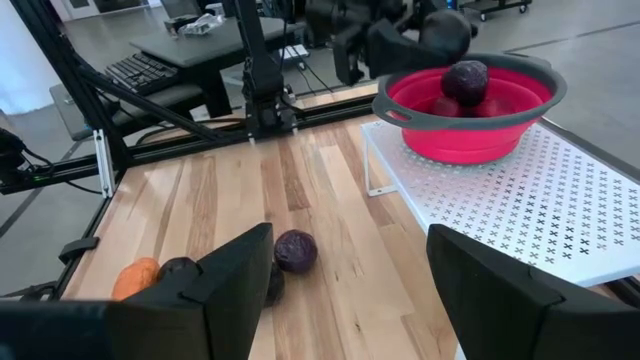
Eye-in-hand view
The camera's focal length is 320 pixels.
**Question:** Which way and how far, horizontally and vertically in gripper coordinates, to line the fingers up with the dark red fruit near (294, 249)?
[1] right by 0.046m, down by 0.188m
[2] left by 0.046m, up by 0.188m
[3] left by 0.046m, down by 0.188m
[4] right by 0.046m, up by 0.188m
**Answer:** [3]

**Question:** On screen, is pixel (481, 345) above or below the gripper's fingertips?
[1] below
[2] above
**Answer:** [1]

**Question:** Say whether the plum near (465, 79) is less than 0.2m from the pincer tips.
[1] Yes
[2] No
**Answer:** [2]

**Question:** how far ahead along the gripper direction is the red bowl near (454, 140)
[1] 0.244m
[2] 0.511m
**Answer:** [1]

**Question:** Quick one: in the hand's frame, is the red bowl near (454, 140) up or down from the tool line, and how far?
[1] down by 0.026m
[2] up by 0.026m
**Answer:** [1]

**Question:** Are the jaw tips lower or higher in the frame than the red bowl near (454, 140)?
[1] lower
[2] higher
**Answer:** [1]

